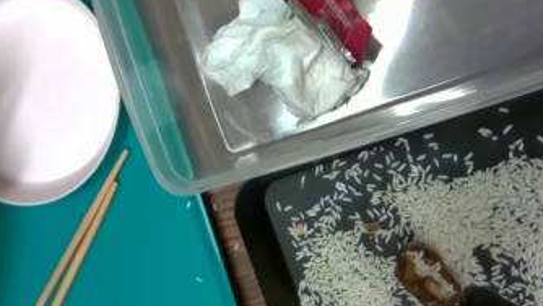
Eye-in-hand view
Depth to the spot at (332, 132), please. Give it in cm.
About 36.9 cm.
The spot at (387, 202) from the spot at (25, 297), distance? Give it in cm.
About 32.8 cm.
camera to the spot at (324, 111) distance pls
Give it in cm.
About 35.2 cm.
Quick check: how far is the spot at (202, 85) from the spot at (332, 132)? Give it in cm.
About 10.2 cm.
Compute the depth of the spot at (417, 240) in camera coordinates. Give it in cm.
About 36.9 cm.
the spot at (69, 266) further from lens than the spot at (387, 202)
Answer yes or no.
Yes.
